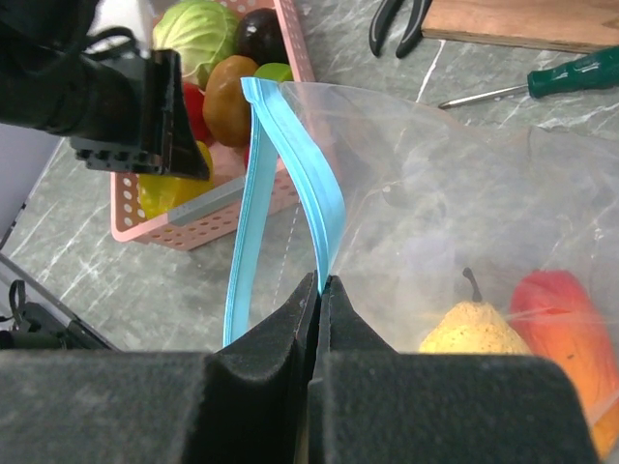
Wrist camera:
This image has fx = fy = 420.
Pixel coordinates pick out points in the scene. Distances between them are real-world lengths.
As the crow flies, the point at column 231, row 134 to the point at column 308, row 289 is 33 cm.
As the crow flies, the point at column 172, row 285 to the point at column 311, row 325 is 38 cm.
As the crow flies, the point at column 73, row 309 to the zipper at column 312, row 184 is 48 cm.
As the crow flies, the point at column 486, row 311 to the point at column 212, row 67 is 38 cm.
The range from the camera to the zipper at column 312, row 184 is 13 cm.
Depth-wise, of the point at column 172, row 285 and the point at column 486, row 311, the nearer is the point at column 486, row 311.
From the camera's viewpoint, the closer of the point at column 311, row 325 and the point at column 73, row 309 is the point at column 311, row 325.
